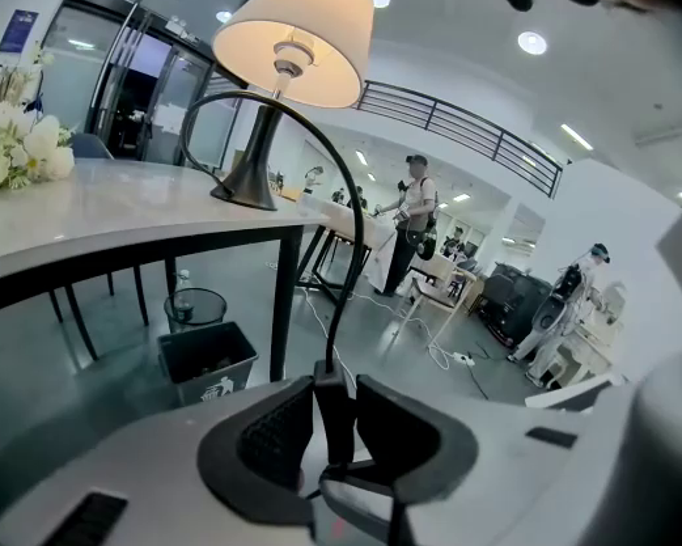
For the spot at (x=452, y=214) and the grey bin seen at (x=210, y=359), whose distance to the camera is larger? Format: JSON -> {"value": "spot at (x=452, y=214)"}
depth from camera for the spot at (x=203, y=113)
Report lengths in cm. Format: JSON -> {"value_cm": 248}
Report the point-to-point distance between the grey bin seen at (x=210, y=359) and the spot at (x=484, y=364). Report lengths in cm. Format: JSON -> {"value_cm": 219}
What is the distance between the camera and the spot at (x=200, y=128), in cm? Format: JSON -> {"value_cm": 261}
